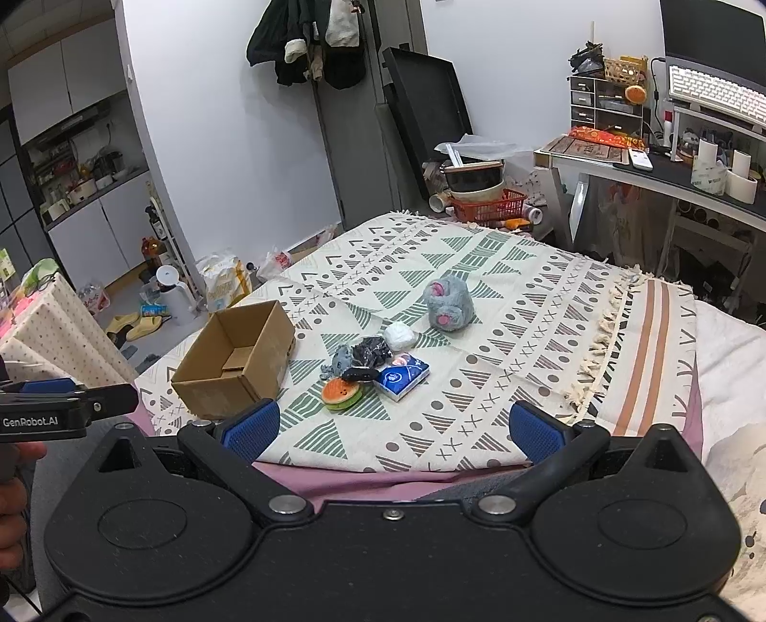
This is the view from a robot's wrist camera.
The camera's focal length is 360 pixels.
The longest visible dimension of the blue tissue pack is 2.9 inches.
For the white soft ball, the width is 1.8 inches.
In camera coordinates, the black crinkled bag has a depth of 22.1 inches.
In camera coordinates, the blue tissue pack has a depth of 20.0 inches.
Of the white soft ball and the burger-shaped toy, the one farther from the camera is the white soft ball.
